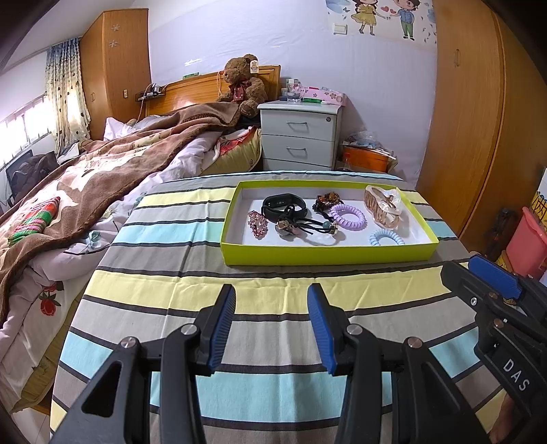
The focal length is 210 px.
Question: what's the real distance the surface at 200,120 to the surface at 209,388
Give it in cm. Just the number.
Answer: 108.6

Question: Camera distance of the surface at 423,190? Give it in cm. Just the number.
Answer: 105.0

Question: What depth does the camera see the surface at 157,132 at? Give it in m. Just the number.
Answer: 0.998

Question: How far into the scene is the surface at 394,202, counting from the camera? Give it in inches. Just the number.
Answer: 10.8

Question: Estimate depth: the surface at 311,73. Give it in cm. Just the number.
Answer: 107.9

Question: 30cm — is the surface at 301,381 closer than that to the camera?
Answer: Yep

